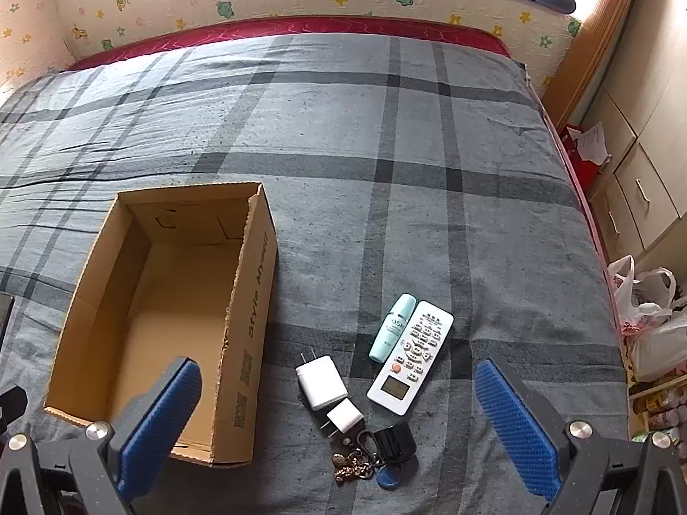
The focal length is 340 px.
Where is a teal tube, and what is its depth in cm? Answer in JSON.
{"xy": [393, 326], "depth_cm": 37.3}
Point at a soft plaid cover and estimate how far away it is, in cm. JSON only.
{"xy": [401, 147], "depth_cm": 55.8}
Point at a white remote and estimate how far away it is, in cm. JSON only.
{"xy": [412, 357], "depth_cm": 35.8}
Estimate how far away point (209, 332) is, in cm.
38.9
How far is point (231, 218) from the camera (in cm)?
41.6
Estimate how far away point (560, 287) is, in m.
0.399
